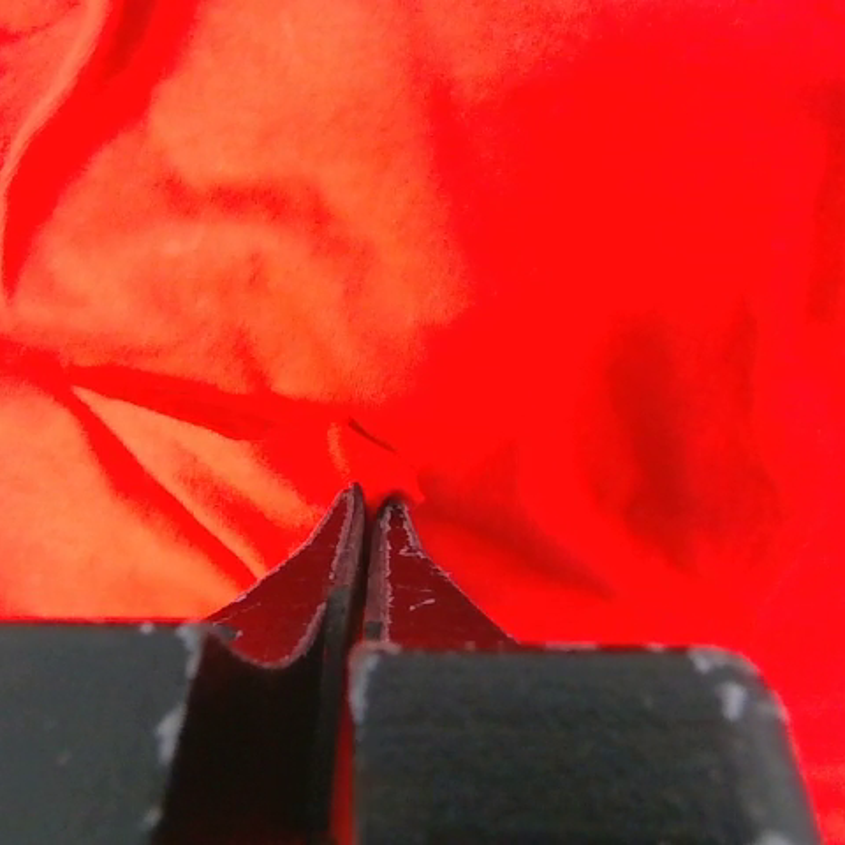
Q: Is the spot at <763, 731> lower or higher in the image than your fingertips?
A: lower
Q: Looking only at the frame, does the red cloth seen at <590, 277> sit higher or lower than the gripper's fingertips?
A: higher
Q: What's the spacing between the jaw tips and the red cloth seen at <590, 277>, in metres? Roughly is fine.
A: 0.07
